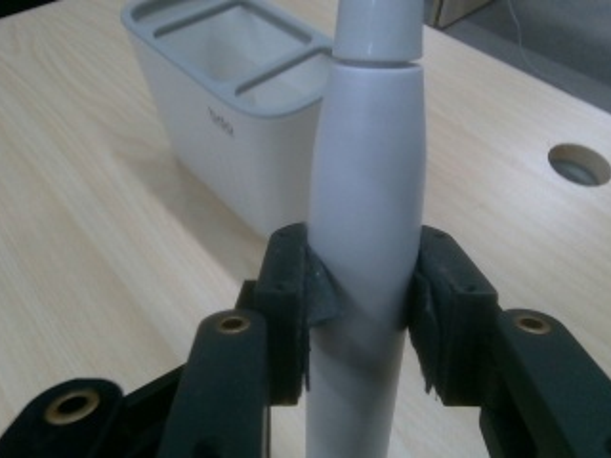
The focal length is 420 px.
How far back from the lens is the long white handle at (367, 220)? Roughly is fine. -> 8 centimeters
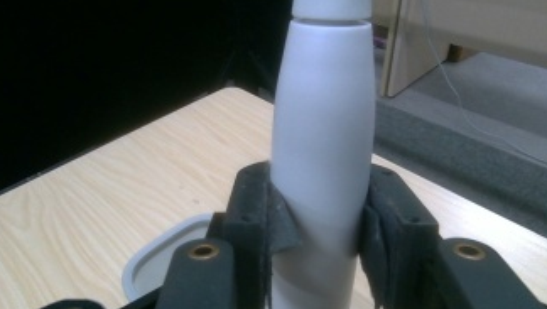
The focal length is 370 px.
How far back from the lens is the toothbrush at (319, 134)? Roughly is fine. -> 8 centimeters
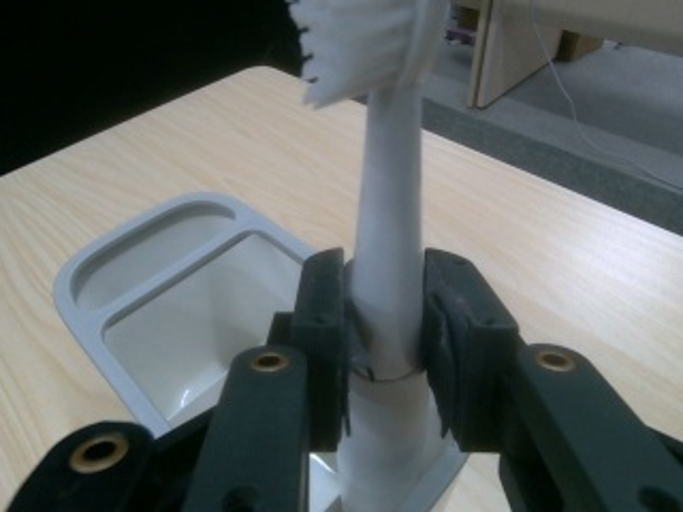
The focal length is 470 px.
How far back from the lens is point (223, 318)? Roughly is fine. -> 22 centimeters
